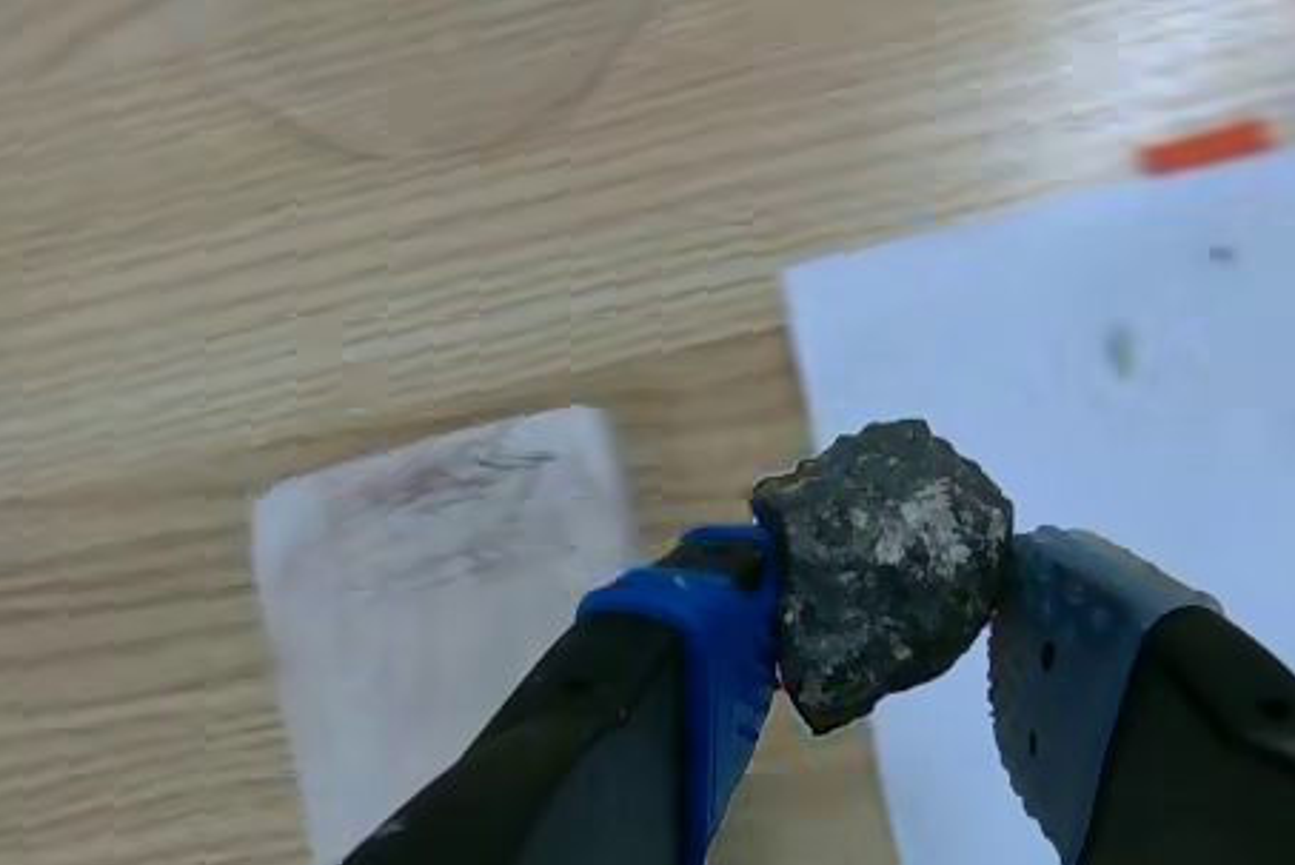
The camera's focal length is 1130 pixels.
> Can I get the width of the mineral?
Looks like 2.8 cm.
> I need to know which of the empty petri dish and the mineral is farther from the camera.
The farther one is the empty petri dish.
